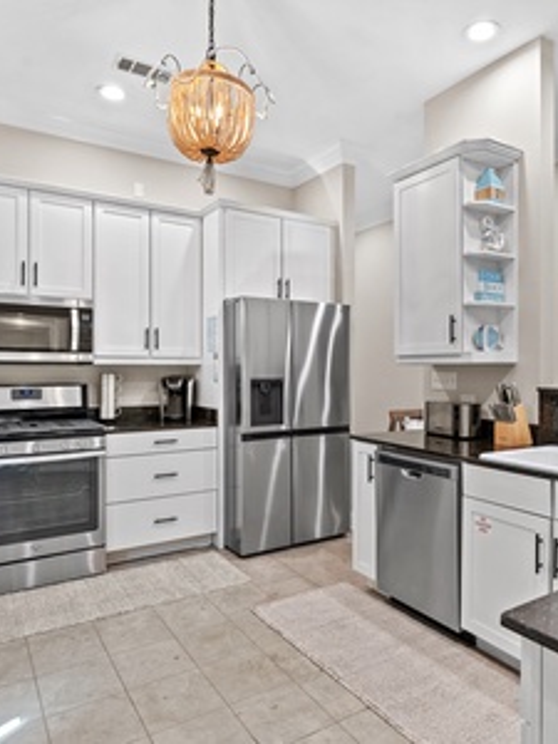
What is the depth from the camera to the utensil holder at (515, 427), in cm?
275.6
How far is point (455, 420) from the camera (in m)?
3.107
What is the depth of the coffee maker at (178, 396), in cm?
421.9
